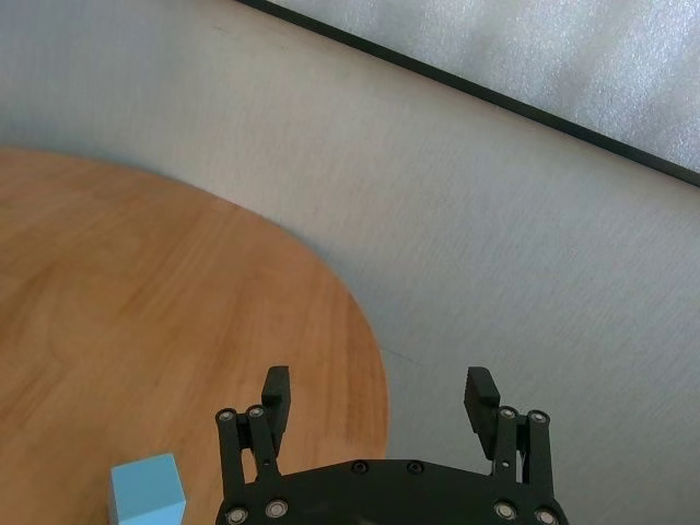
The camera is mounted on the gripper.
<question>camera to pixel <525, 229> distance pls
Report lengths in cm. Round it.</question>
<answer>about 51 cm</answer>
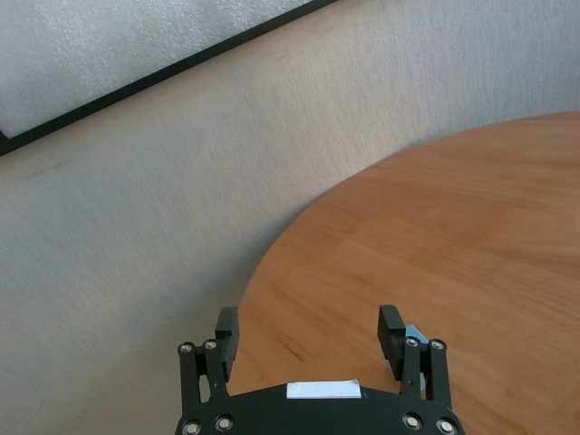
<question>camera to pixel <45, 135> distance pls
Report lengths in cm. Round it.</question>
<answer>about 38 cm</answer>
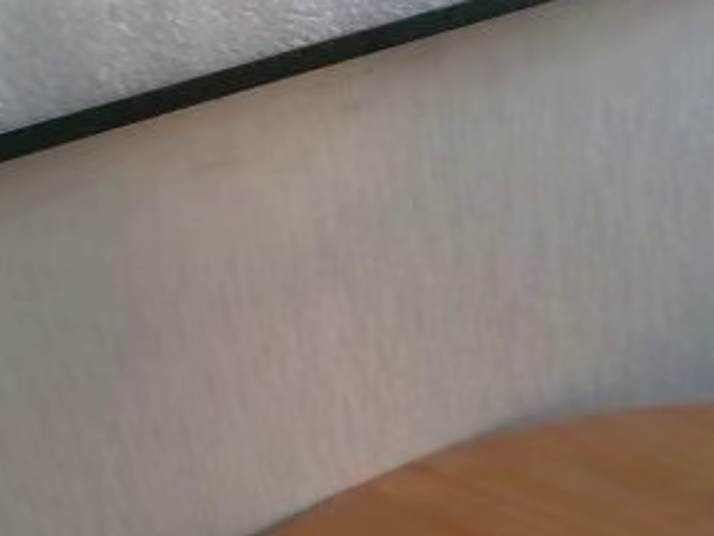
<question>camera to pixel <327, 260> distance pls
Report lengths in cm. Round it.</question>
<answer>about 52 cm</answer>
